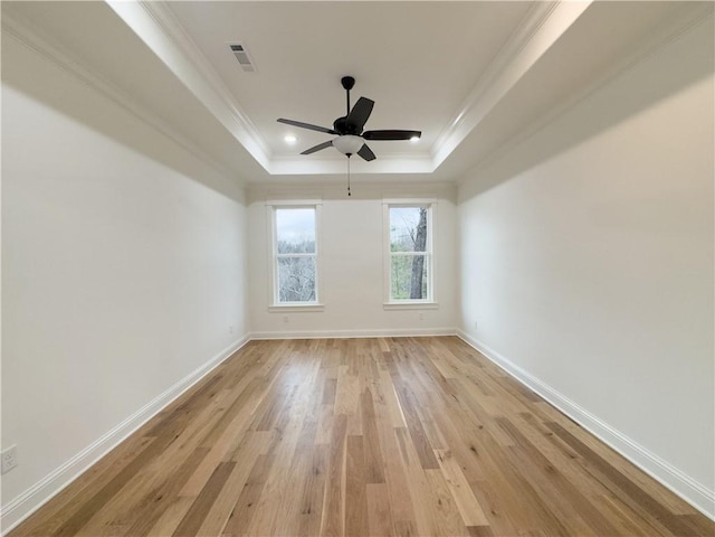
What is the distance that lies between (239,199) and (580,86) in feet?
14.2

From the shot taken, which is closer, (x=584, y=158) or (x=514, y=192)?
(x=584, y=158)

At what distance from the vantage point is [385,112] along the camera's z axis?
3115mm

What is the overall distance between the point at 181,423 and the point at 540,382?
3.22 meters

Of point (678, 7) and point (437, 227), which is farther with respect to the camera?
point (437, 227)

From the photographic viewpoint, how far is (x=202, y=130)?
2.83 meters

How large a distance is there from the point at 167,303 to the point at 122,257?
0.66 m

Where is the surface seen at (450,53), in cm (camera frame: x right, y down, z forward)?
(73, -168, 224)

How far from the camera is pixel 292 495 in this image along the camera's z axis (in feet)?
5.24

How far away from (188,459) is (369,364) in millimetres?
2147

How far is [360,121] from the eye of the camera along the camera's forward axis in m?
2.39

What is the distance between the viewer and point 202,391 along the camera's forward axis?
9.64 ft

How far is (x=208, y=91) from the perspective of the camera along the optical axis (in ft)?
7.99

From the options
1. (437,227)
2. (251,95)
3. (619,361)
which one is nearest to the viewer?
(619,361)

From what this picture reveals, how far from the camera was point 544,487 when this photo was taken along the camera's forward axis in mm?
1628

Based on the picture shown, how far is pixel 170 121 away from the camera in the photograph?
263 centimetres

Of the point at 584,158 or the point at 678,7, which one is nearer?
the point at 678,7

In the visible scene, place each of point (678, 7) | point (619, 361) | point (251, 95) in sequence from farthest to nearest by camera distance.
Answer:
point (251, 95), point (619, 361), point (678, 7)

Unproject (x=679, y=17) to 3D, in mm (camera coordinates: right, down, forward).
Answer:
(1719, -1338, 1526)

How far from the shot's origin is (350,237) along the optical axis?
4953 millimetres

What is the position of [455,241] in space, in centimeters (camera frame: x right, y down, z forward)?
(171, -48, 499)

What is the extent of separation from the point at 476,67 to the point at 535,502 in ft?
10.1

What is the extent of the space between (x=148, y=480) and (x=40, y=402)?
2.42ft
